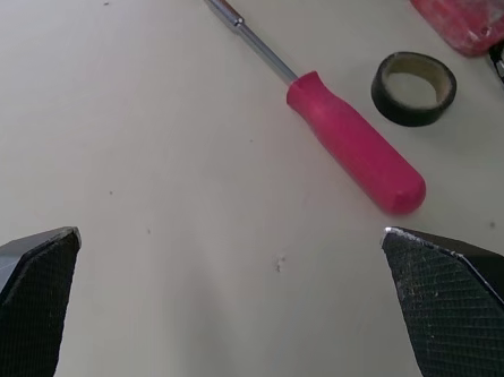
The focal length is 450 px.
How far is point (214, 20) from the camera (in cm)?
26.5
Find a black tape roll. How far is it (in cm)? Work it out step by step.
Pixel: (430, 69)
Endpoints: (377, 71), (448, 107)
Apparent span = √((448 - 377)² + (107 - 71)²) = 80 px
Real span ≈ 4.0 cm
Depth = focal length × real span / apparent span = 450 × 4.0 / 80 = 22.5 cm
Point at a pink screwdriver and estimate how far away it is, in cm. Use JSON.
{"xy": [390, 180], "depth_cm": 19.3}
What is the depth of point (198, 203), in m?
0.207
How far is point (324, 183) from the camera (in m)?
0.212
